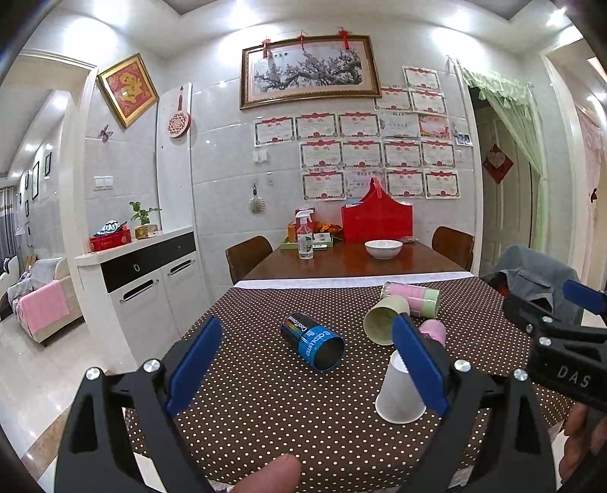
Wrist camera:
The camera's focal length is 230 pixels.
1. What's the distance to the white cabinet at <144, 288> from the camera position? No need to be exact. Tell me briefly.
The white cabinet at <144, 288> is at a depth of 108 cm.
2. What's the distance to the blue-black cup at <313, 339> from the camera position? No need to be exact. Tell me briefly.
The blue-black cup at <313, 339> is at a depth of 35 cm.
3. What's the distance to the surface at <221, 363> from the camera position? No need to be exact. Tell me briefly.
The surface at <221, 363> is at a depth of 38 cm.
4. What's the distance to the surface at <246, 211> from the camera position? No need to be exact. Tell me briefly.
The surface at <246, 211> is at a depth of 156 cm.
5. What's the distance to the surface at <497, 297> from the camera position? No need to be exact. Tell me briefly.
The surface at <497, 297> is at a depth of 48 cm.
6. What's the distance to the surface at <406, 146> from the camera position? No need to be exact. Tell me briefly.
The surface at <406, 146> is at a depth of 132 cm.
